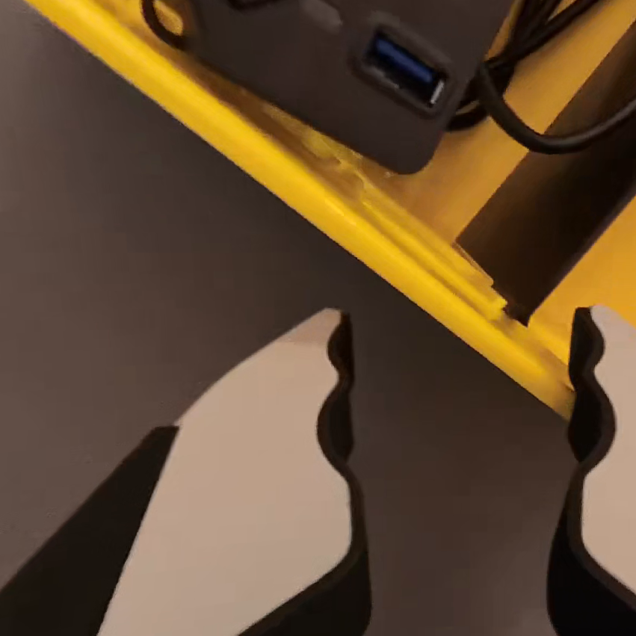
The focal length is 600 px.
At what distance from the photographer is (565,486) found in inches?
9.15

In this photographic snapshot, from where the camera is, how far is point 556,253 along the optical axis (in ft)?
0.442

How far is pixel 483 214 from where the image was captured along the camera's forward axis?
0.619 ft

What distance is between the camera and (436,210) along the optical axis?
19.5 cm

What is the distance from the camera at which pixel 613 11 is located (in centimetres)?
17.9
